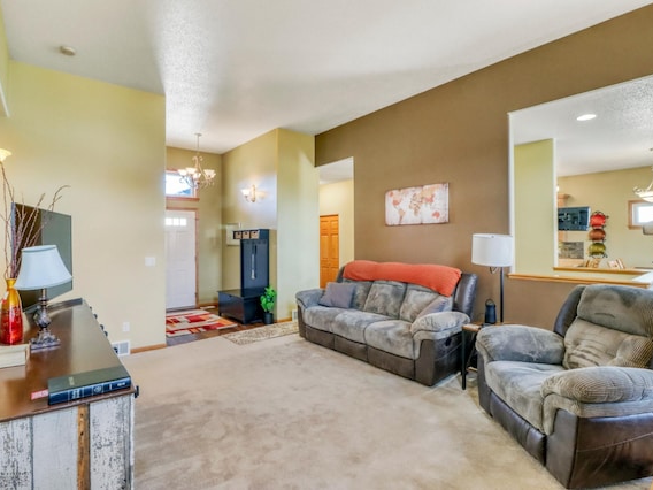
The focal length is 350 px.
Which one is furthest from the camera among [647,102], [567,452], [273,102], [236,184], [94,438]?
[236,184]

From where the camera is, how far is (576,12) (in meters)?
2.78

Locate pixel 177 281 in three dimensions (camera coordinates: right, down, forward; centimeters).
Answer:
(-290, 71, 691)

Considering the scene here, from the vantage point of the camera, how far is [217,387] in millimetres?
3190

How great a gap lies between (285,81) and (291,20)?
3.74ft

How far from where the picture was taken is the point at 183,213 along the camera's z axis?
705 cm

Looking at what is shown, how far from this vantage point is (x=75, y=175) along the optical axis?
3.93 metres

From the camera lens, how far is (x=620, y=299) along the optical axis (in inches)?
93.6

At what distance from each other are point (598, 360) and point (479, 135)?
2.44 metres

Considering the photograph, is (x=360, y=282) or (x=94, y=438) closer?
(x=94, y=438)

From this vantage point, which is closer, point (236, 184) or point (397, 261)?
point (397, 261)

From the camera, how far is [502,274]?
11.1 feet

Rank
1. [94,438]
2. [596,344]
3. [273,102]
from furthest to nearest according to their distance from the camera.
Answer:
1. [273,102]
2. [596,344]
3. [94,438]

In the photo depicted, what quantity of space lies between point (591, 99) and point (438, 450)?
326 centimetres

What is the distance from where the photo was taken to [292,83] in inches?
160

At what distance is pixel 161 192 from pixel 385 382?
348 centimetres

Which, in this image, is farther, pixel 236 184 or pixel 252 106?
pixel 236 184

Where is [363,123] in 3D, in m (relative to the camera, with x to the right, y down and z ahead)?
(0.55, -1.78, 5.20)

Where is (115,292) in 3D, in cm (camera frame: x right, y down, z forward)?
(-247, 56, 416)

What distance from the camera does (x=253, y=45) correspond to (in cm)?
325

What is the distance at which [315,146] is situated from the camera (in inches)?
242

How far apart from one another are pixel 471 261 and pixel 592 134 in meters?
2.48

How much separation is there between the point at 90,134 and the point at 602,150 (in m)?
6.90
